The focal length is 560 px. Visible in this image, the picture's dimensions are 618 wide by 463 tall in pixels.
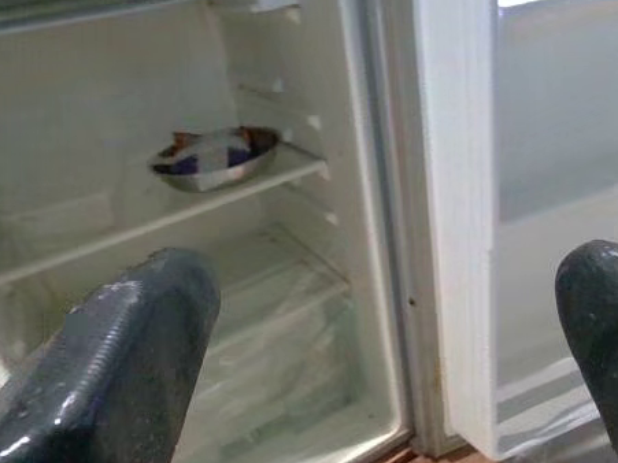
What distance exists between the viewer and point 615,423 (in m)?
0.080

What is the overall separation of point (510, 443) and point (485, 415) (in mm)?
68

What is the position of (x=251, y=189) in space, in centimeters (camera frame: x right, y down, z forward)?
(-6.6, -4.8, 66.5)

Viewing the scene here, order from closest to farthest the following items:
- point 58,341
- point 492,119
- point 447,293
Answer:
point 58,341, point 492,119, point 447,293

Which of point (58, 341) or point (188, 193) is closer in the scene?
point (58, 341)

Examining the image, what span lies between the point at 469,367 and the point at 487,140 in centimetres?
29.9

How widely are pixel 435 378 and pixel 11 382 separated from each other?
2.358ft

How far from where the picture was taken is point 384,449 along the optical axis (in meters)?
0.821

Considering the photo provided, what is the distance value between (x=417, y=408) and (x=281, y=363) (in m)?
0.202

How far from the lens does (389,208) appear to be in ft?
2.063

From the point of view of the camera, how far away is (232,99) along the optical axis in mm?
882

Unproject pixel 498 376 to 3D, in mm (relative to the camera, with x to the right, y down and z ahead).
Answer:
(229, 175, 657)

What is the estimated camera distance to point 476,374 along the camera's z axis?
0.648 metres

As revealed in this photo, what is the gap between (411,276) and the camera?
655 millimetres

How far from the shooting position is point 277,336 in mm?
765

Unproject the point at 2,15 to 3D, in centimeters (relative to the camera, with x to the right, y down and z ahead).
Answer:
(-27.6, -19.5, 53.4)

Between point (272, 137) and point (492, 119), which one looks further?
point (272, 137)

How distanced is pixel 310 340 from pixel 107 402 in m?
0.747

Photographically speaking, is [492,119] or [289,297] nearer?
[492,119]

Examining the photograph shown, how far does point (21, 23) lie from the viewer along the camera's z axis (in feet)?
1.726

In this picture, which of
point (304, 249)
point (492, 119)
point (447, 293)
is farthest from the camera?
point (304, 249)

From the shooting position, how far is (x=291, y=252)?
894 mm

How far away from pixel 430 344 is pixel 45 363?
67.5 cm
